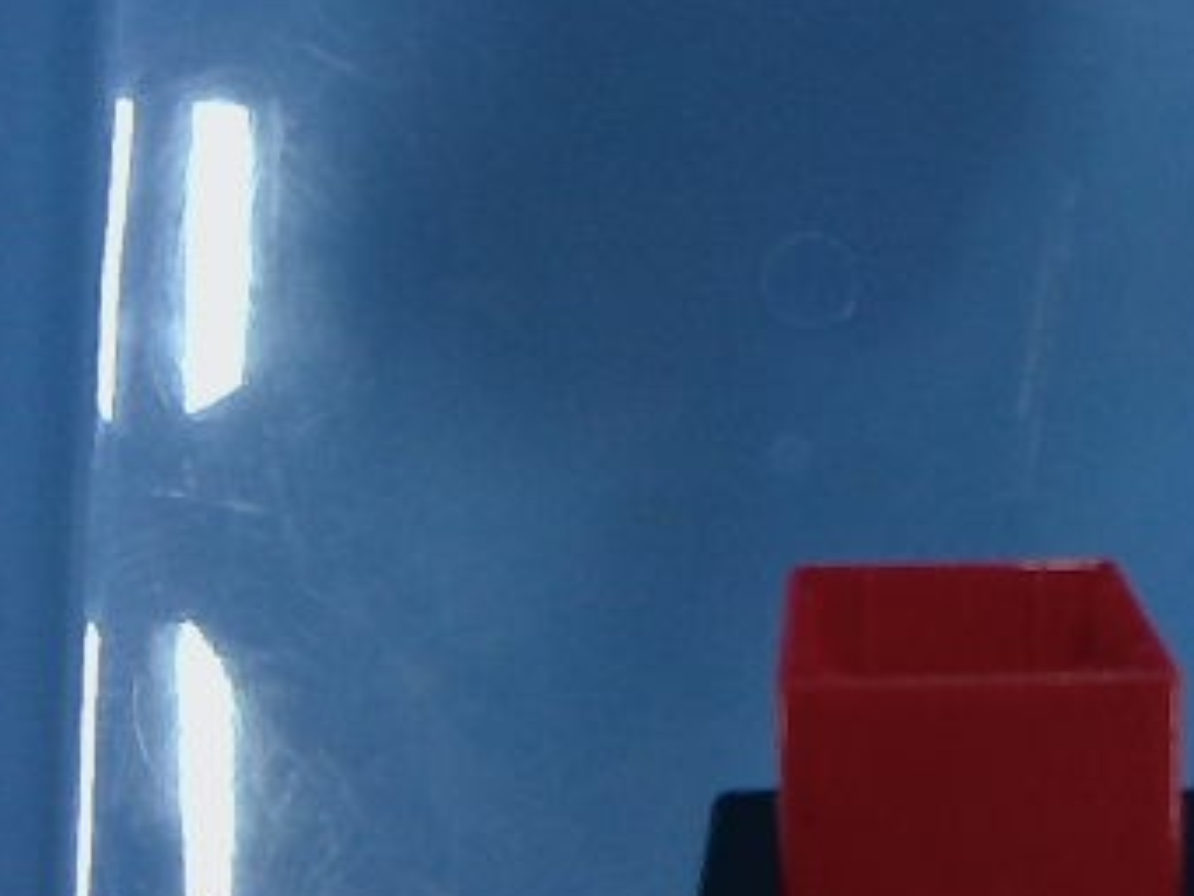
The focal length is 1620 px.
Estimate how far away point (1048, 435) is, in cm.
27.6
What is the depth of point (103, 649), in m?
0.24
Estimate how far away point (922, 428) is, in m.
0.27
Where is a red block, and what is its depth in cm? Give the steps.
Location: (971, 806)
Edge pixels: (779, 850), (1185, 850)
Size in pixels = 1185 - 779 = 406 px
Actual size ~ 3.3 cm
Depth = focal length * actual size / size in pixels = 1620 * 3.3 / 406 = 13.2 cm
